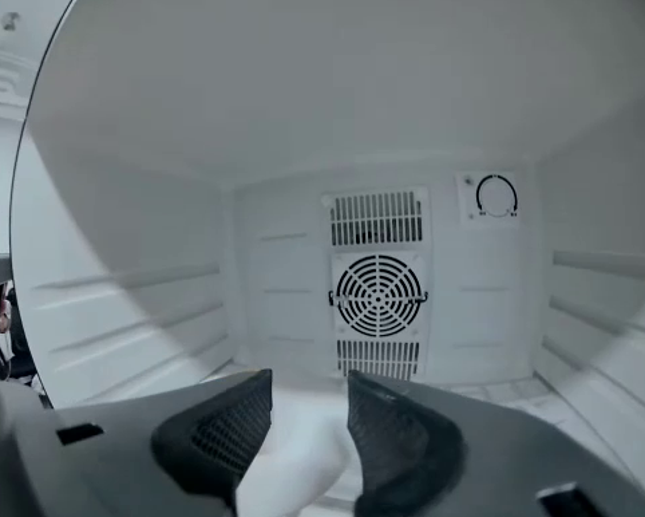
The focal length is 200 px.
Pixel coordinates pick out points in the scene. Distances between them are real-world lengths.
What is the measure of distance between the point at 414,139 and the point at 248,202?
182 millimetres

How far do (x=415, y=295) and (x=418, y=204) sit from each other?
0.085 m

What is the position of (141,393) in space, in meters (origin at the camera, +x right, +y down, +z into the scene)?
(-0.147, 0.108, 0.107)

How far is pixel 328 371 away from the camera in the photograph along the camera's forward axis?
213 millimetres

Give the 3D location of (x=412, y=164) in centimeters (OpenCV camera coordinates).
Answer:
(8.6, -9.0, 17.7)

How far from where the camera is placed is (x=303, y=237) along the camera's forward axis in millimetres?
210

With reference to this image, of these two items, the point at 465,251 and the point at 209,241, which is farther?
the point at 209,241

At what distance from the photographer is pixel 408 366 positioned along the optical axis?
0.623ft

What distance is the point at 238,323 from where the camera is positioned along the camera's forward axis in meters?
0.232

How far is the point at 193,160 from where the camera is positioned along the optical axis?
0.148 m

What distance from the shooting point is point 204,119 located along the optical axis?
106mm

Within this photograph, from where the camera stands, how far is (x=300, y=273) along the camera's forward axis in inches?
8.39

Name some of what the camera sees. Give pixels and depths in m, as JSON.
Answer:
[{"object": "fan grille", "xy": [379, 295], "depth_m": 0.186}]

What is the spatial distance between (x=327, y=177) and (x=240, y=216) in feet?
0.361

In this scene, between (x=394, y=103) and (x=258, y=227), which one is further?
(x=258, y=227)

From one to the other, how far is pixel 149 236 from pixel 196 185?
7.6cm

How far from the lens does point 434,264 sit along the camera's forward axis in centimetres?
17.9
